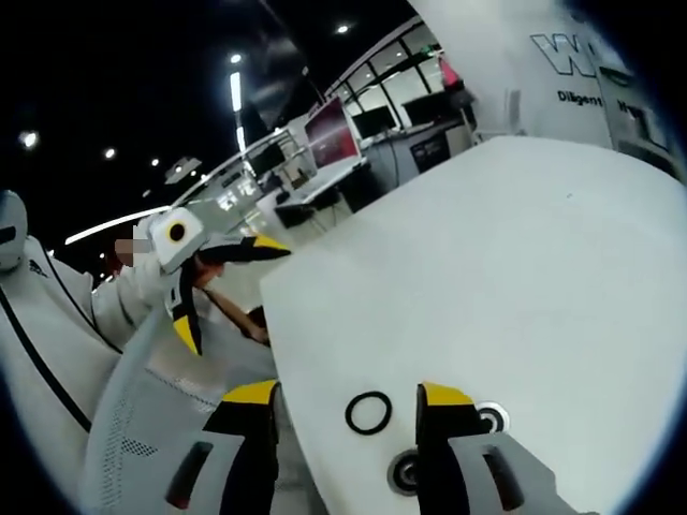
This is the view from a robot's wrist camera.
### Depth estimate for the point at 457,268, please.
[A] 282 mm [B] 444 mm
A

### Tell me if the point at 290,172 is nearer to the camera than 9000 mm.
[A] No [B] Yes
B

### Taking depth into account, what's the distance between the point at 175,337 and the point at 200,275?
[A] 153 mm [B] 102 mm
B

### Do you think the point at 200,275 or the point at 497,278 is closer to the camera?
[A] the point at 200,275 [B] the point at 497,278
B

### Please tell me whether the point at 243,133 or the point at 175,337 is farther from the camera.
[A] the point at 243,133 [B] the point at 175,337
A

